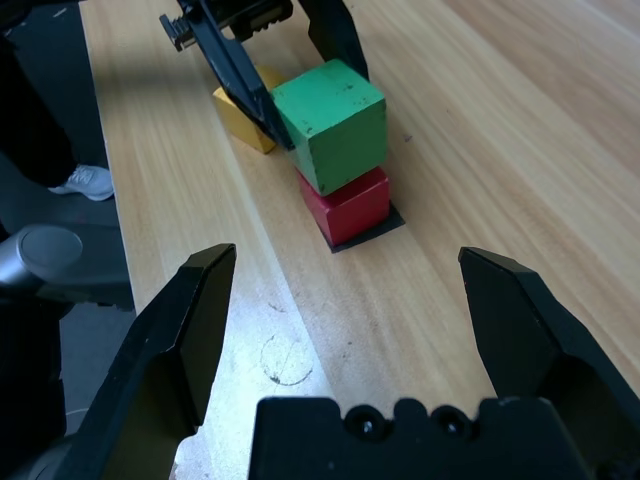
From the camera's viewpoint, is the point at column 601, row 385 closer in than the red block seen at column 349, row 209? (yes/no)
Yes.

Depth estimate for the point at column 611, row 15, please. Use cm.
30.9 centimeters.

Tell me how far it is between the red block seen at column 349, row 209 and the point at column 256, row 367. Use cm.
10.2 centimeters.

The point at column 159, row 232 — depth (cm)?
27.4 centimeters.

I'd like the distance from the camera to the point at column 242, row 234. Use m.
0.263 meters.

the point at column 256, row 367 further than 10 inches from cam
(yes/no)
No.

